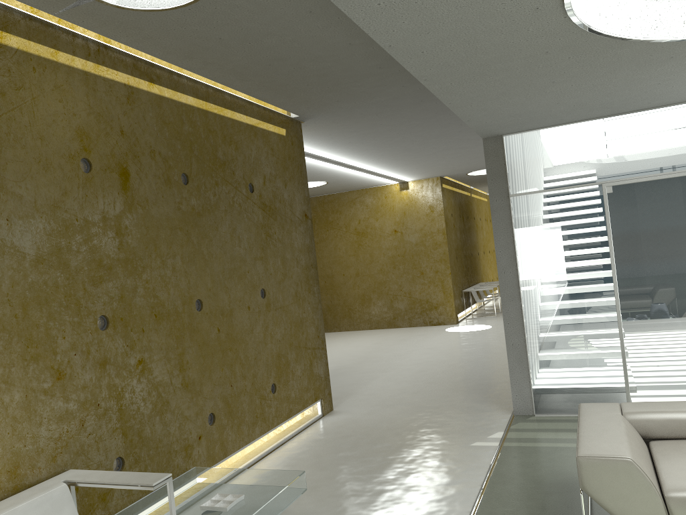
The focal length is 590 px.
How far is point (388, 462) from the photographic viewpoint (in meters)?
4.84

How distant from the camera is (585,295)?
548 centimetres

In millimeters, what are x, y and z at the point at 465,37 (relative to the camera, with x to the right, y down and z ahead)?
(611, -1090, 2951)

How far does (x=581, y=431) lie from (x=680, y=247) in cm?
263

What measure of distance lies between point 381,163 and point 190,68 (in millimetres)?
6146

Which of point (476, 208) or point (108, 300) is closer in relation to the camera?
point (108, 300)

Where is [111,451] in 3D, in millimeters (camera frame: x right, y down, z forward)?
(-1441, 1207, 3698)

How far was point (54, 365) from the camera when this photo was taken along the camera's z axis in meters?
3.38

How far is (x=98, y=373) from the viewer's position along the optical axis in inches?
145

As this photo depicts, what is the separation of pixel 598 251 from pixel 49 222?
14.8 ft

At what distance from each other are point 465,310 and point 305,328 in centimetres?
878

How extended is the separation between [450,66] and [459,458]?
9.95 ft

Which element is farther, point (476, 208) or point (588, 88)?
point (476, 208)

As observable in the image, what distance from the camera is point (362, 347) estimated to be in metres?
11.3

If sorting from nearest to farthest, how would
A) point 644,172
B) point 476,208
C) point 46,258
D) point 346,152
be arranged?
1. point 46,258
2. point 644,172
3. point 346,152
4. point 476,208

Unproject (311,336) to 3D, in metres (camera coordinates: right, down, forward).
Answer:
(-0.34, 0.86, 6.45)

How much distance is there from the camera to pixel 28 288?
328 centimetres

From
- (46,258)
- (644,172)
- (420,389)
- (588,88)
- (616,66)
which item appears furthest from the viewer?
(420,389)

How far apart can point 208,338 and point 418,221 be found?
9199mm

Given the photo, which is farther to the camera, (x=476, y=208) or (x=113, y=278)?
(x=476, y=208)

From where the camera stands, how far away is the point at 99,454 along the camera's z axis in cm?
361

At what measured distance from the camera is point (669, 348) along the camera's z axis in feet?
17.1

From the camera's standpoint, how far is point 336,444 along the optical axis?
545 cm
